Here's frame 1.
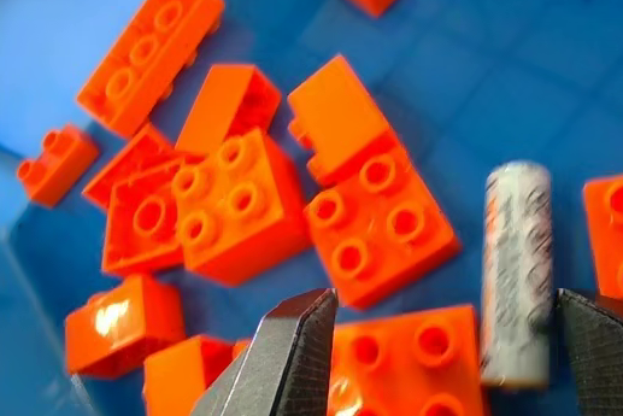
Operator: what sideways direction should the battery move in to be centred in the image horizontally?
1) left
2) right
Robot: 1
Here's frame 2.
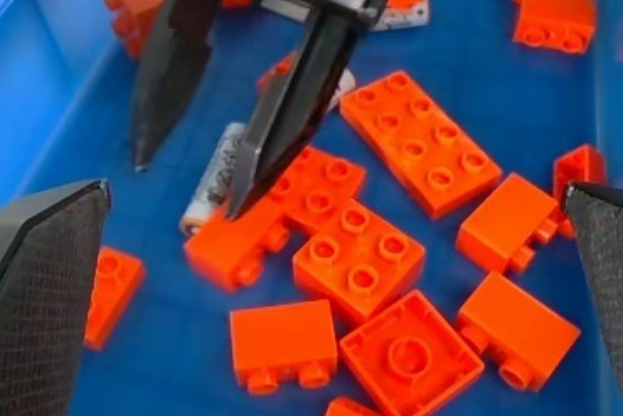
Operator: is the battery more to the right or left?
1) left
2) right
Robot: 1
